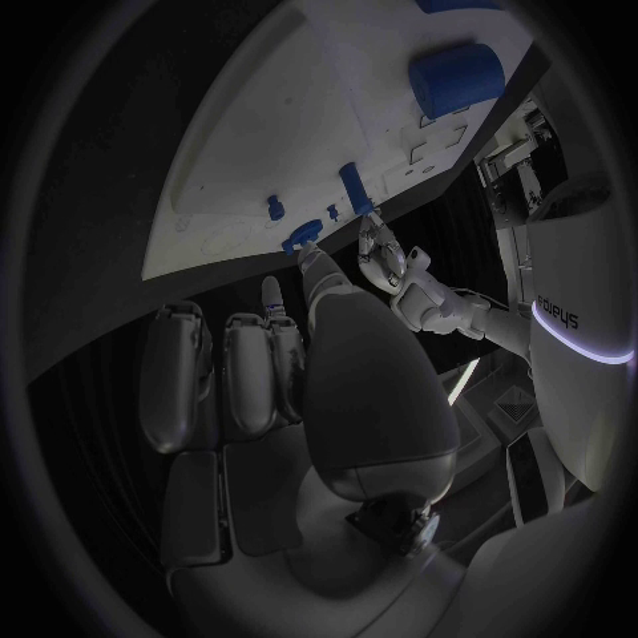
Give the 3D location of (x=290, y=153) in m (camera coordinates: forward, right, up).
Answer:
(0.095, -0.016, 0.084)

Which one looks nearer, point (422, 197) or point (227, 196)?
point (227, 196)

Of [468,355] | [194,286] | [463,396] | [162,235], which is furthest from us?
[463,396]

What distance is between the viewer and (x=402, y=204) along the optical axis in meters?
0.448

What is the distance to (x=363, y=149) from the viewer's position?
4.81 inches

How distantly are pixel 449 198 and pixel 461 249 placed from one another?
0.320 metres

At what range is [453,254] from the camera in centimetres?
108.8

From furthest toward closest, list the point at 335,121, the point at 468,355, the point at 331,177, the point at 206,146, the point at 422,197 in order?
the point at 468,355
the point at 422,197
the point at 331,177
the point at 335,121
the point at 206,146

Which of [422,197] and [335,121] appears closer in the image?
[335,121]

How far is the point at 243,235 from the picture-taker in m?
0.205

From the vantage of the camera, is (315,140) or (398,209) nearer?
(315,140)

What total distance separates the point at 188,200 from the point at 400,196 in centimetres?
42.9

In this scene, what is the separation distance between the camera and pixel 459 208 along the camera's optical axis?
976 millimetres

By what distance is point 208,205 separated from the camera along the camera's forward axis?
9.7 centimetres

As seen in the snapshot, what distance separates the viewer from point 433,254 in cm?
117.0

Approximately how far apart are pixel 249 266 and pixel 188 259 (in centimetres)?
18.1

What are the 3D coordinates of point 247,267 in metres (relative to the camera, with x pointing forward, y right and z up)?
(0.352, -0.140, 0.084)

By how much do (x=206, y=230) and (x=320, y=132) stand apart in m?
0.126

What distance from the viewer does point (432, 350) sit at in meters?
1.228

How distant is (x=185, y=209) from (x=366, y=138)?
0.525 feet

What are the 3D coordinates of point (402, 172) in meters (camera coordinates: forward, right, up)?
(0.207, 0.126, 0.169)

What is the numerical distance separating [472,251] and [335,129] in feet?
4.938

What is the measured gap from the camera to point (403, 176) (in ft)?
0.736
